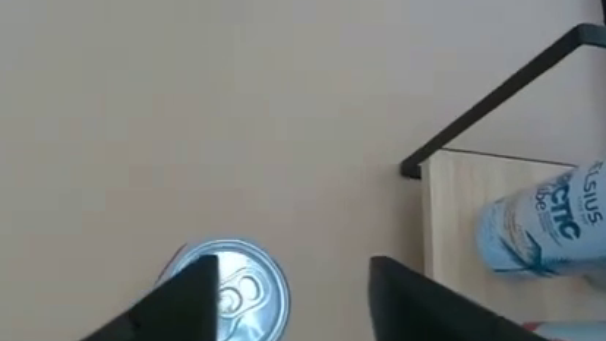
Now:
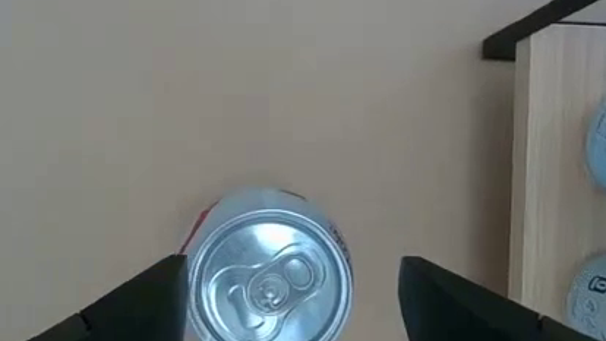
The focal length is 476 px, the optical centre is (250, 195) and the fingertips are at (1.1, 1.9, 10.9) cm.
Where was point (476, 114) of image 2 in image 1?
[396, 220]
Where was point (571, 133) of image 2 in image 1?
[464, 231]
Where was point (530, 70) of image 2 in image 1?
[430, 181]
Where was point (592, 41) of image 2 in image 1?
[473, 165]
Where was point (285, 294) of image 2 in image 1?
[238, 305]
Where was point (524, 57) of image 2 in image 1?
[426, 172]
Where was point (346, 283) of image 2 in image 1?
[283, 299]
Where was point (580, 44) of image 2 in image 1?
[465, 166]
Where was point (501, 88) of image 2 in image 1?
[413, 201]
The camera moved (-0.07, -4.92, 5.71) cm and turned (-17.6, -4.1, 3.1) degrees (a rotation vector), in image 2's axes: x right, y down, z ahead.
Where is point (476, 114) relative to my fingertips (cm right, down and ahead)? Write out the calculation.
Match in image 1: (396, 220)
Lens distortion: small
Without the rotation = (396, 220) rotated by (17.6, 4.1, -3.1) degrees = (437, 60)
Parallax in y = 60 - 114 = -54 px
Pixels from centre = 60 - 195 = -135 px
Depth = (focal length · move down - pixels from centre · move ahead) / parallax = (476 · (-4.92) - (-135) · 5.71) / (-54) = (-2341.92 - (-770.85)) / (-54) = -1571.07 / (-54) = 29.1 cm
Right of the camera = (x - centre x) · depth / focal length = (476 - 250) · 29.1 / 476 = 13.8 cm
Down from the camera = (y - centre y) · depth / focal length = (114 - 195) · 29.1 / 476 = -5.0 cm
Offset = (right, down, depth) - fingertips = (13.8, -5.0, 29.1) - (1.1, 1.9, 10.9) = (12.7, -6.9, 18.2) cm
Between the fingers? no
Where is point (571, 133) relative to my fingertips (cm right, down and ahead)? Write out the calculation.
Match in image 1: (464, 231)
Lens distortion: small
Without the rotation = (464, 231) rotated by (17.6, 4.1, -3.1) degrees = (511, 68)
Parallax in y = 68 - 133 = -65 px
Pixels from centre = 68 - 195 = -127 px
Depth = (focal length · move down - pixels from centre · move ahead) / parallax = (476 · (-4.92) - (-127) · 5.71) / (-65) = (-2341.92 - (-725.17)) / (-65) = -1616.75 / (-65) = 24.9 cm
Right of the camera ≈ 17.0 cm
Down from the camera ≈ -3.2 cm
Offset = (right, down, depth) - fingertips = (17.0, -3.2, 24.9) - (1.1, 1.9, 10.9) = (15.9, -5.1, 14.0) cm
Between the fingers? no
